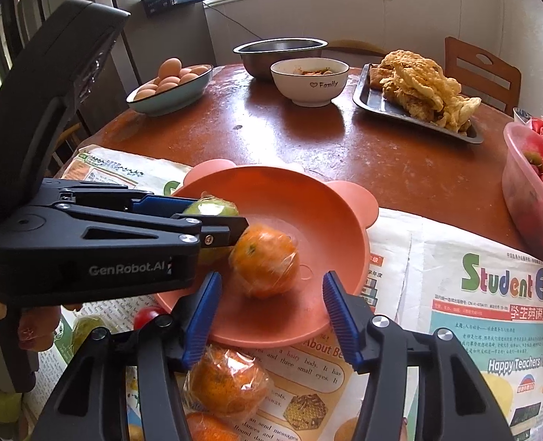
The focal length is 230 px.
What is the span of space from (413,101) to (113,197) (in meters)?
0.367

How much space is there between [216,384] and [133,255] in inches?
2.88

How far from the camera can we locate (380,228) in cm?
16.3

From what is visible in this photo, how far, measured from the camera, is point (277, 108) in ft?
1.015

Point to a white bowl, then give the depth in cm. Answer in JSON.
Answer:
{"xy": [307, 79], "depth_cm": 24.5}

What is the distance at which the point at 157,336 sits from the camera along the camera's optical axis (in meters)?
0.066

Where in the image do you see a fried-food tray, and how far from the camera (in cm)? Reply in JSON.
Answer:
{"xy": [418, 94], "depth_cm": 24.3}

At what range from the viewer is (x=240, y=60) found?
3.228 feet

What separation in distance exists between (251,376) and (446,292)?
0.452ft

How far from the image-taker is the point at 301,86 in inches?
10.19

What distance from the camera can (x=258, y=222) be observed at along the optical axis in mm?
176

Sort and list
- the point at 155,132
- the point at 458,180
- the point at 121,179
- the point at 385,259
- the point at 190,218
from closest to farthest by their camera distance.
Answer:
the point at 190,218 < the point at 385,259 < the point at 458,180 < the point at 121,179 < the point at 155,132

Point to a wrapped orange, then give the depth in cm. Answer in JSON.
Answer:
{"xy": [264, 260], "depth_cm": 12.0}

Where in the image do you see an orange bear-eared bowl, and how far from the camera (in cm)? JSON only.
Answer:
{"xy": [334, 234], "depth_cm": 15.1}

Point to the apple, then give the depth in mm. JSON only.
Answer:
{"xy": [210, 208], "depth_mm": 146}

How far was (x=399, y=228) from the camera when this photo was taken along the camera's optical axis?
16.0cm

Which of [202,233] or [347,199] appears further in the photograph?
[347,199]

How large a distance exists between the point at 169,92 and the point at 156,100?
0.027 metres

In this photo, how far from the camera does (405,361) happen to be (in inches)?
2.11

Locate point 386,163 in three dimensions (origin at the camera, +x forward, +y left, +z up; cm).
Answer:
(21.2, -11.7, 5.8)

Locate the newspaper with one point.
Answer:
(500, 310)

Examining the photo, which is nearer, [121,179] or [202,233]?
[202,233]

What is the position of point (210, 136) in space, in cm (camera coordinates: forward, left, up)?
(28.1, 7.9, 10.9)
